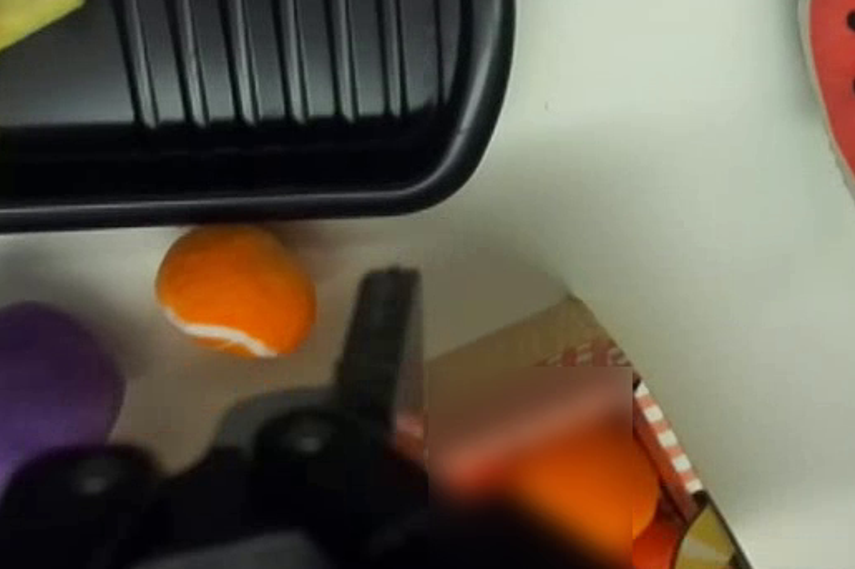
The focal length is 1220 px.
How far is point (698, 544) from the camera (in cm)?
37.9
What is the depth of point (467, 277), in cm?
46.3
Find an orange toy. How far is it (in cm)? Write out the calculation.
Position in the image: (233, 284)
Edges: (156, 291), (312, 291)
Apparent size = 312 − 156 = 156 px
Real size ≈ 5.2 cm
Distance = focal length × real size / apparent size = 1220 × 5.2 / 156 = 40.7 cm
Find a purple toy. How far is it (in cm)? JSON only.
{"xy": [12, 389], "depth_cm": 41.3}
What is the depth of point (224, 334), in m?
0.41
